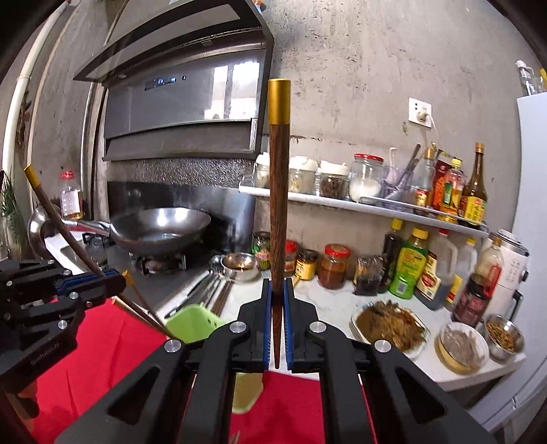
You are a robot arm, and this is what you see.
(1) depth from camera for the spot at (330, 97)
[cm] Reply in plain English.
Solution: The spot at (330, 97) appears at a camera distance of 54.6 cm.
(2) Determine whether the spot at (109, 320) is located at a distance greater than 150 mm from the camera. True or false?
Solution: True
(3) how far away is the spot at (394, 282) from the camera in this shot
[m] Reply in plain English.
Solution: From the lens, the spot at (394, 282) is about 0.614 m away.
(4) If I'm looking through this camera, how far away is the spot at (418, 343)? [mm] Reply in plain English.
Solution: The camera is separated from the spot at (418, 343) by 366 mm.
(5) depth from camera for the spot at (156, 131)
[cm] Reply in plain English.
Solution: Seen from the camera, the spot at (156, 131) lies at a depth of 69.1 cm.
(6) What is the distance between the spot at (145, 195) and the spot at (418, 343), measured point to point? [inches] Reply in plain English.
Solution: The distance from the spot at (145, 195) to the spot at (418, 343) is 44.9 in.
